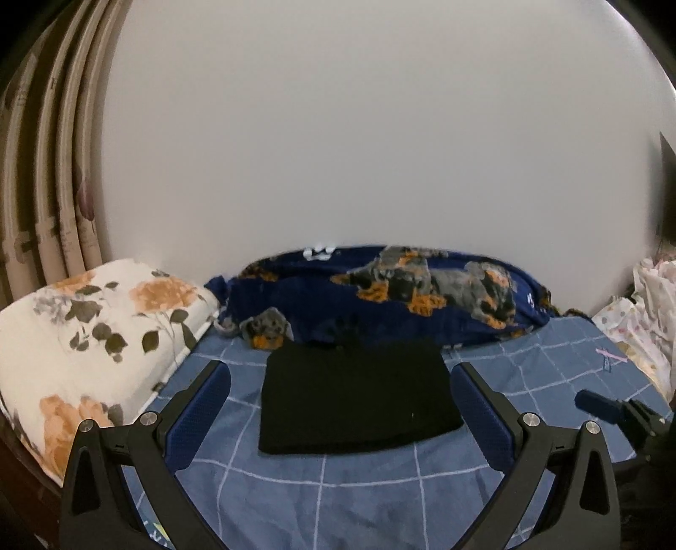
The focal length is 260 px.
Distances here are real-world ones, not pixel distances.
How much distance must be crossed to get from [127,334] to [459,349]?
682mm

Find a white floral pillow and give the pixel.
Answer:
(93, 339)

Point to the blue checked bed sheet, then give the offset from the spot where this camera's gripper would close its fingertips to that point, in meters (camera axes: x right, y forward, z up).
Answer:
(338, 487), offset (-0.001, 0.119, -0.213)

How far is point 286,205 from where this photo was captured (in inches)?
23.41

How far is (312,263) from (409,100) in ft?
1.532

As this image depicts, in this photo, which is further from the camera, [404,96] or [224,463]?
[404,96]

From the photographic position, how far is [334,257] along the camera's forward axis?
23.62 inches

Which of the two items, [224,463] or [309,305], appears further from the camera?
[309,305]

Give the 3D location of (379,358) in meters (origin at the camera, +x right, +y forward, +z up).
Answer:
(0.074, 0.467, -0.135)

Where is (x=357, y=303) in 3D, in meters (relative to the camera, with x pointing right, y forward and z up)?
(0.035, 0.499, -0.034)

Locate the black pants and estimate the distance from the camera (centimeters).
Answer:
[357,398], 39.0 centimeters

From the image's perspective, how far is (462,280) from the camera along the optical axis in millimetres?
529

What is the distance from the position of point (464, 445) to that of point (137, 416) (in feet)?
1.712

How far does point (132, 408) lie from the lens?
293 mm

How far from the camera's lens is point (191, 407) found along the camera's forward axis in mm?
73

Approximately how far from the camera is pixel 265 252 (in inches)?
25.00

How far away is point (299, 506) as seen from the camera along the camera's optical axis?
221mm

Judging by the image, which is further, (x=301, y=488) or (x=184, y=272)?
(x=184, y=272)

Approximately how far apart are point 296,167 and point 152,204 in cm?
43.6

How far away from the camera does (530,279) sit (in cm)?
61.8
